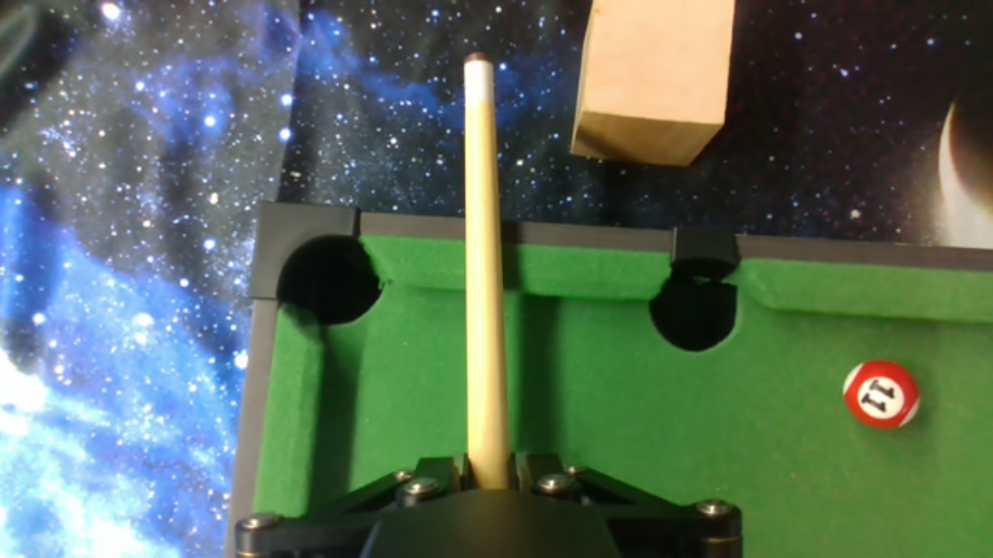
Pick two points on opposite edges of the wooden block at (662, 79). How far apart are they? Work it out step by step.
Real size ≈ 5.9 cm
Opposite edges: (580, 72), (727, 85)
Apparent size = √((727 - 580)² + (85 - 72)²) = 148 px
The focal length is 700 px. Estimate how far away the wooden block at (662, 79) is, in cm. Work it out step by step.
Depth = focal length · real size / apparent size = 700 · 5.9 / 148 = 27.9 cm
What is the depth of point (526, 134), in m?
0.343
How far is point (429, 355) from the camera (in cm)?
27.7
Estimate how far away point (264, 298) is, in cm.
26.1
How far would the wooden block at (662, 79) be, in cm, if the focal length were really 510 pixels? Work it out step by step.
Depth = focal length · real size / apparent size = 510 · 5.9 / 148 = 20.3 cm
